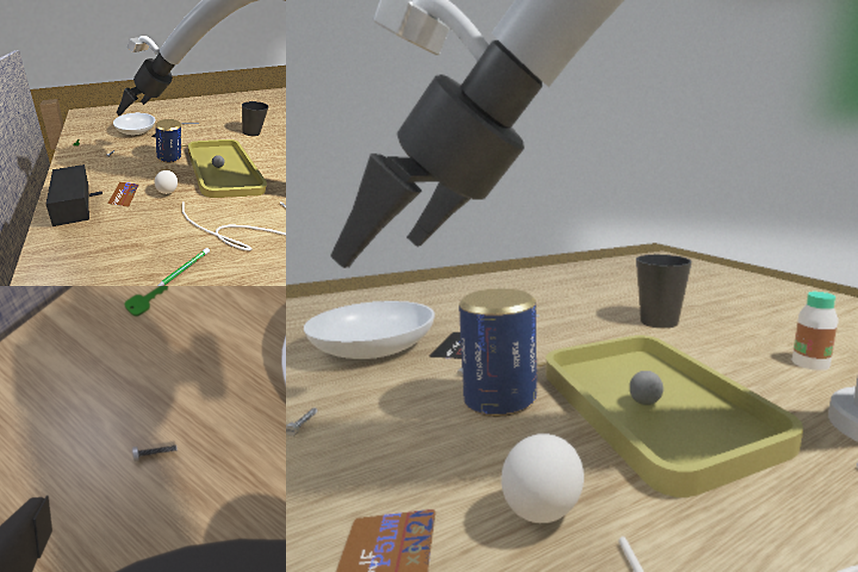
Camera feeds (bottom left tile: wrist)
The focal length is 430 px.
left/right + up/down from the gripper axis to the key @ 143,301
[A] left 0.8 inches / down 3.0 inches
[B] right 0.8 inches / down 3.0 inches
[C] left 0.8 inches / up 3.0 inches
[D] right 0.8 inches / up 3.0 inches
C
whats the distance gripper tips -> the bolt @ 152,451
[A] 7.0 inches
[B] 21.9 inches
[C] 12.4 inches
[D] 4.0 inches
A
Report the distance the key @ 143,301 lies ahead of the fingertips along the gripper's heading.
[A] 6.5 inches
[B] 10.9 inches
B
